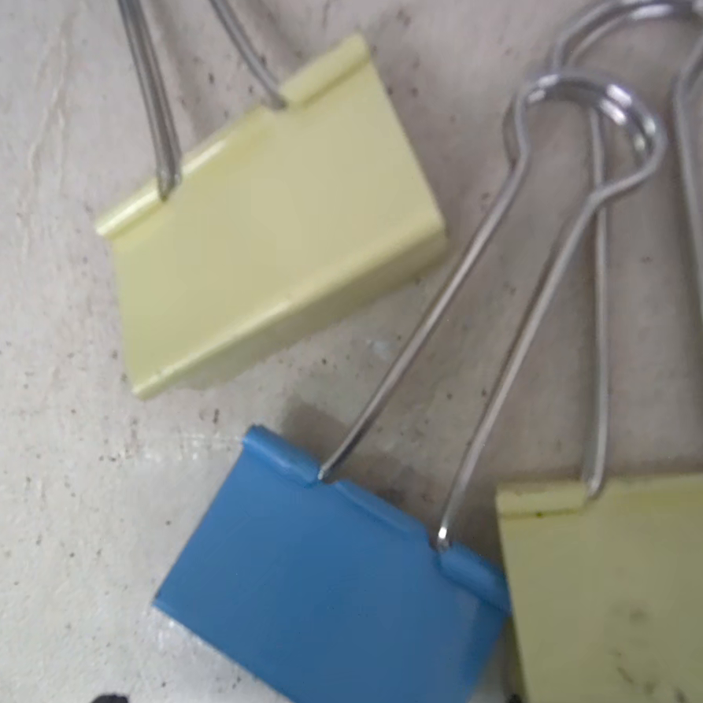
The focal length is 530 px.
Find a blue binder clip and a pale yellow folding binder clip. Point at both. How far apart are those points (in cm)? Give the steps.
Blue binder clip: pixel (313, 583), depth ≈ 8.9 cm
Pale yellow folding binder clip: pixel (297, 223), depth ≈ 7.9 cm
Difference across the image ≈ 5.3 cm
Depth difference = 8.9 - 7.9 = 1.0 cm
Straight-line distance = sqrt(difference across the image^2 + depth difference^2) = sqrt(5.3^2 + 1.0^2) = 5.4 cm
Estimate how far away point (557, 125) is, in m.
0.083
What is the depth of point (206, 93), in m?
0.097
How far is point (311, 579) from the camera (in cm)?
9.0
